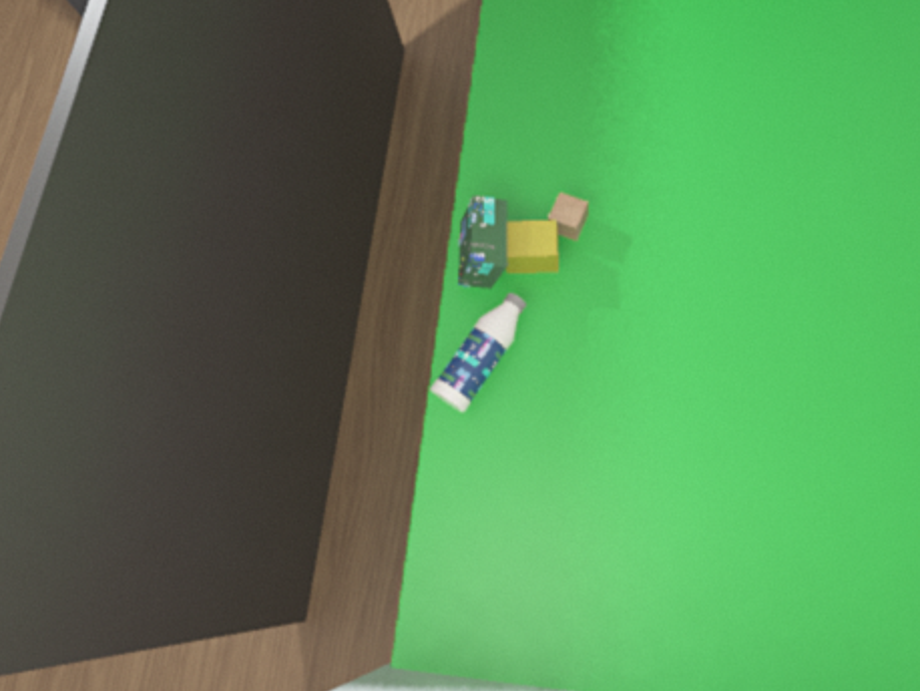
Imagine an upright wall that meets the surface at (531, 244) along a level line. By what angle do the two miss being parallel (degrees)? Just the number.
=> 90
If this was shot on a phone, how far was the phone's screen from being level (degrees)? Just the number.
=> 20
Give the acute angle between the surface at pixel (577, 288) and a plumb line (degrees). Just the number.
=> 90
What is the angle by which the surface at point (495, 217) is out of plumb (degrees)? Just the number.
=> 69
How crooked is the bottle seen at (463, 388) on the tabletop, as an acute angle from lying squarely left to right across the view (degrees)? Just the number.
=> 55
